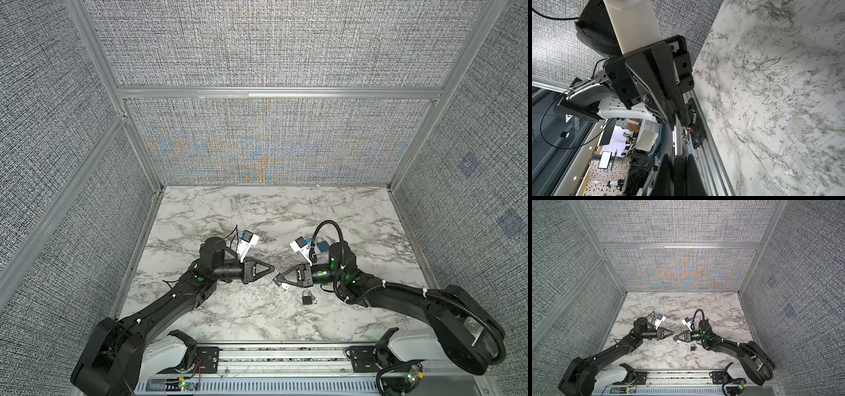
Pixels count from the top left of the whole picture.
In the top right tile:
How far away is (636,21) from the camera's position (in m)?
0.11

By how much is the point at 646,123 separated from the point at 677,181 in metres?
0.80

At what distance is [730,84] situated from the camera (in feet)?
1.12

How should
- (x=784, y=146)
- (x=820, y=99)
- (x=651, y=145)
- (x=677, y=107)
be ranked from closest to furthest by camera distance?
1. (x=677, y=107)
2. (x=820, y=99)
3. (x=784, y=146)
4. (x=651, y=145)

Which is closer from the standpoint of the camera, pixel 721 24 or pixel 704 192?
pixel 704 192

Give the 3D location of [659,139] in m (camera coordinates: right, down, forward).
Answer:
(-0.188, 0.242, 0.766)

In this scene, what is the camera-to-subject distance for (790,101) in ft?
0.66

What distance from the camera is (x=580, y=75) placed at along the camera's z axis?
0.60 m

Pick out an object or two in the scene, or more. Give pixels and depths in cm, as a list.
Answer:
- padlock (678, 169): 7.9 cm

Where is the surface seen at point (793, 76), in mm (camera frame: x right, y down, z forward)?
(169, -32, 206)

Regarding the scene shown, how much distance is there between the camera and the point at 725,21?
445 millimetres

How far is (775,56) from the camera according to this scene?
24.3 centimetres

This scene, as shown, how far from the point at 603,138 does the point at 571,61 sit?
1.736 feet

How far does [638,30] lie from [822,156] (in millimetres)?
254

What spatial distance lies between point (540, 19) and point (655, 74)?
2.448 feet

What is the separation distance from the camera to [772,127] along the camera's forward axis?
218mm

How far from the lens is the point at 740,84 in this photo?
307 mm

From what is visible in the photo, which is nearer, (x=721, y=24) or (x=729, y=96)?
(x=729, y=96)
